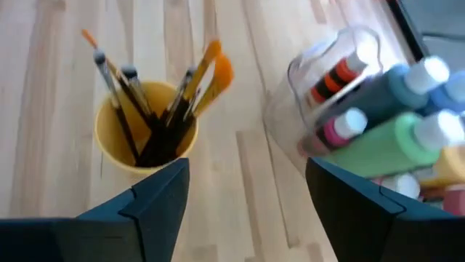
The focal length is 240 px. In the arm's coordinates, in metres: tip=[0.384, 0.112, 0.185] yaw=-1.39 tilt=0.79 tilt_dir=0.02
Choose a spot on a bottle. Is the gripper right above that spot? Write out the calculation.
Bottle: pixel (399, 146)
Spot straight below the gripper: (213, 209)
Gap right in the picture ≈ 0.154 m
Gap up in the picture ≈ 0.045 m
Picture right, in the arm's axes = (cos(yaw), sin(yaw)) = (cos(-1.39), sin(-1.39)) = (0.180, -0.984)
Picture up, in the arm's axes = (-sin(yaw), cos(yaw)) = (0.984, 0.180)
Move = gap right · picture right + gap up · picture up = 0.154 · (0.180, -0.984) + 0.045 · (0.984, 0.180) = (0.072, -0.143) m
New position = tip + move = (0.384, 0.112) + (0.072, -0.143) = (0.456, -0.031) m
Length of the move = √(0.072² + (-0.143)²) = 0.160 m
Lined up (within 0.02 m)? 0.160 ≥ 0.02, so no
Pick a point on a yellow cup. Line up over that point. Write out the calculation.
Yellow cup: pixel (160, 91)
Spot straight below the gripper: (213, 209)
Gap right in the picture ≈ -0.062 m
Gap up in the picture ≈ 0.090 m
Picture right, in the arm's axes = (cos(yaw), sin(yaw)) = (cos(-1.39), sin(-1.39)) = (0.180, -0.984)
Picture up, in the arm's axes = (-sin(yaw), cos(yaw)) = (0.984, 0.180)
Move = gap right · picture right + gap up · picture up = -0.062 · (0.180, -0.984) + 0.090 · (0.984, 0.180) = (0.077, 0.077) m
New position = tip + move = (0.384, 0.112) + (0.077, 0.077) = (0.461, 0.189) m
Length of the move = √(0.077² + 0.077²) = 0.109 m
Lined up before moving (within 0.02 m)? 0.109 ≥ 0.02, so no
